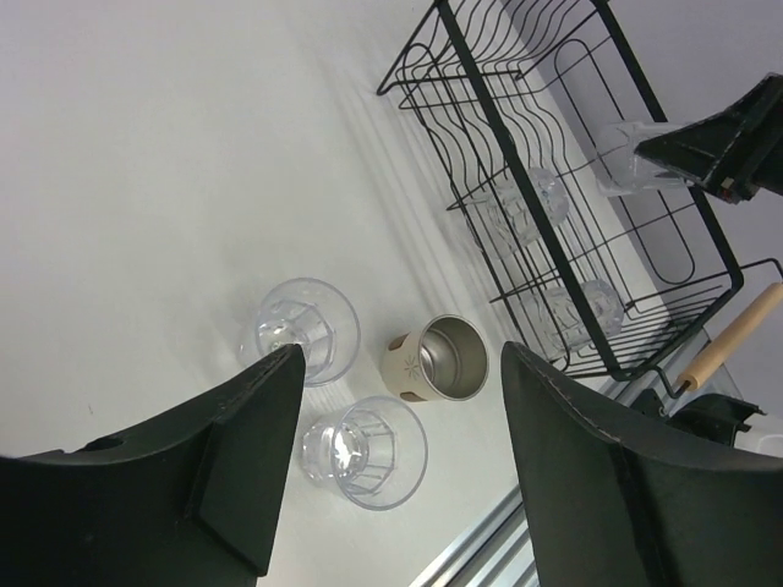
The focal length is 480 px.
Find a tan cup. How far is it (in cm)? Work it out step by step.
Pixel: (438, 361)
Opposite edges: (383, 358), (487, 358)
Size in the image = 487 - 383 = 104 px
Actual size ~ 10.0 cm
Depth = focal length * actual size / size in the image = 480 * 10.0 / 104 = 46.2 cm
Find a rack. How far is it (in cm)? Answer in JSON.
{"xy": [512, 84], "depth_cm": 71.0}
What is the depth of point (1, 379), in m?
0.329
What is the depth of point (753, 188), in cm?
43.7
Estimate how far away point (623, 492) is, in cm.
6.6
